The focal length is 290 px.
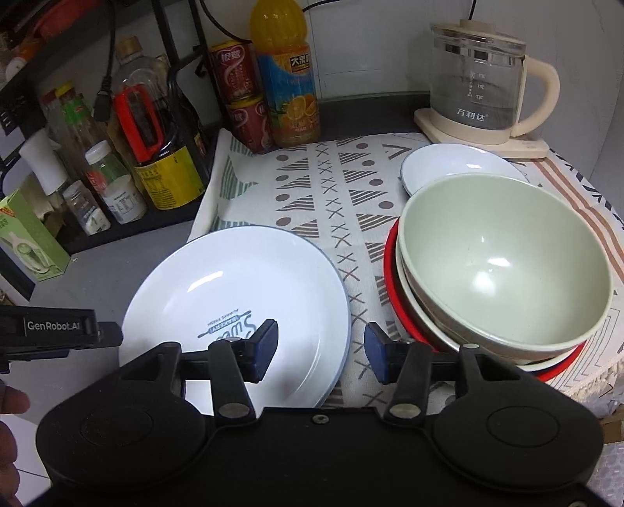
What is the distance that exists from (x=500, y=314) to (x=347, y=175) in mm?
259

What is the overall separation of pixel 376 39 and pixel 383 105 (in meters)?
0.12

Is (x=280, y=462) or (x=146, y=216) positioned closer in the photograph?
(x=280, y=462)

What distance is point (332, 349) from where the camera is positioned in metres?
0.19

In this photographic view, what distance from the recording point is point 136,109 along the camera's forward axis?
0.820ft

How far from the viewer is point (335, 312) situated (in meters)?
0.21

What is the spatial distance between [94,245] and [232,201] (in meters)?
0.25

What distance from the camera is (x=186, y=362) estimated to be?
0.275 feet

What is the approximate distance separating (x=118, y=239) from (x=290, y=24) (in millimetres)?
396

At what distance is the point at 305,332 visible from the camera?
22.7 cm

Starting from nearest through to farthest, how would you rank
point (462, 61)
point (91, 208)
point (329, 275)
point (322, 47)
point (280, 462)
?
point (280, 462), point (329, 275), point (462, 61), point (91, 208), point (322, 47)

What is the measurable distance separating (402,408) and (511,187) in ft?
0.67

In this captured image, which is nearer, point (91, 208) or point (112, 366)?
point (112, 366)

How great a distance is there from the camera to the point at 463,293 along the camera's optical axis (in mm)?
211

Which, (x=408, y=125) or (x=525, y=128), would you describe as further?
(x=408, y=125)

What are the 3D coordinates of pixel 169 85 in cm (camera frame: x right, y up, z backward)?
(-15.6, 17.7, -23.2)

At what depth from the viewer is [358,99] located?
0.46 meters

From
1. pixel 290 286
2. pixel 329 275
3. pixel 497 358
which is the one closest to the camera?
pixel 497 358

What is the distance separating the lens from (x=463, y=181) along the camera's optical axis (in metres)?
0.20

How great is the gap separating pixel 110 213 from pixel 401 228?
45.1 cm

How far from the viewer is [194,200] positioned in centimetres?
34.6

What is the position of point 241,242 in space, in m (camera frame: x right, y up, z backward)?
(-0.076, 0.014, -0.270)

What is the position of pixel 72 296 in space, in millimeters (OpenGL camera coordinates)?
(-363, -57, -306)
